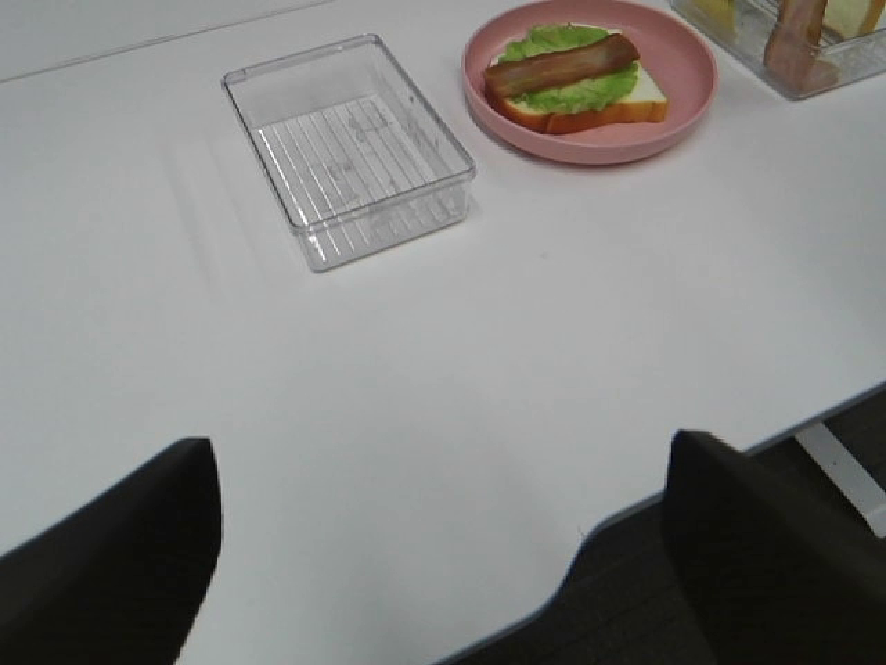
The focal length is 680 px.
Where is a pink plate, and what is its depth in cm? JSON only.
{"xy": [674, 56], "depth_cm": 59.6}
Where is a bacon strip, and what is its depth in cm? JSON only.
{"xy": [548, 69], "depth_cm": 56.0}
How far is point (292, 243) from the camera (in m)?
0.495
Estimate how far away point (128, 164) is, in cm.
55.1
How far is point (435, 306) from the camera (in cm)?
45.6
